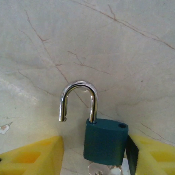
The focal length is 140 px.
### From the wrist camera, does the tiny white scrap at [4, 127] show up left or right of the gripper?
Left

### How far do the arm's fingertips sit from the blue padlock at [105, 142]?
1.4 centimeters

